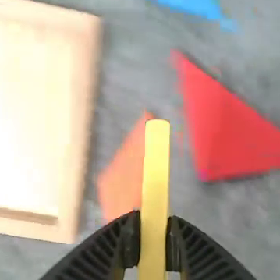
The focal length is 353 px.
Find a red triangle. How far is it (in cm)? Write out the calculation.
Position in the image: (236, 134)
Opposite edges: (195, 170), (247, 103)
Span in the image = sqrt((247 - 195)^2 + (170 - 103)^2) = 85 px
Actual span: about 4.8 cm
Depth = focal length * actual span / span in the image = 353 * 4.8 / 85 = 19.9 cm
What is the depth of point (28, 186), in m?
0.201
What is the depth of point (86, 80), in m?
0.187
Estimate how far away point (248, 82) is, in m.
0.202
